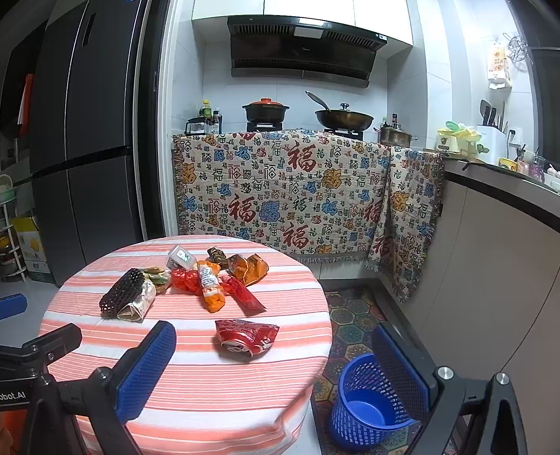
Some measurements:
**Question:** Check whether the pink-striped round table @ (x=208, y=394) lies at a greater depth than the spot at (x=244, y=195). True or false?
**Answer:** False

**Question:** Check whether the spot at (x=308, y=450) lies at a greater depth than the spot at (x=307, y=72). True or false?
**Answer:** False

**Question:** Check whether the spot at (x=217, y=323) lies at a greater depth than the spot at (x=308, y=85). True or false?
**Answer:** False

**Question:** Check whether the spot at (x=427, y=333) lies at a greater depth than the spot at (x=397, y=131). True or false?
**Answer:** False

